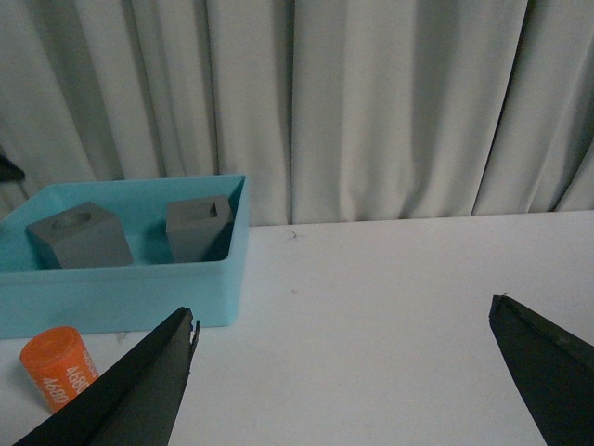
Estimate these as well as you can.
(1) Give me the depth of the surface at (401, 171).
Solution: Close to 24.1 in.
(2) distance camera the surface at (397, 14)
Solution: Roughly 18.7 in.
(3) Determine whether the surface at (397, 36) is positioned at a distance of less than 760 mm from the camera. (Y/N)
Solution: Y
